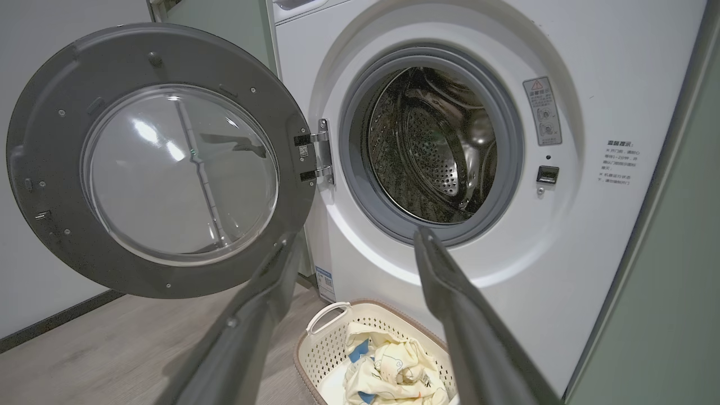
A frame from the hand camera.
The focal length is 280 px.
depth reading for the point at (x=93, y=365)	66.9 cm.
the point at (x=603, y=316) depth (from camera)	33.2 cm.
distance camera to the point at (x=558, y=361)	39.1 cm.
real distance the point at (x=603, y=316) to the point at (x=307, y=199)	49.8 cm.
the point at (x=86, y=212) observed depth	37.1 cm.
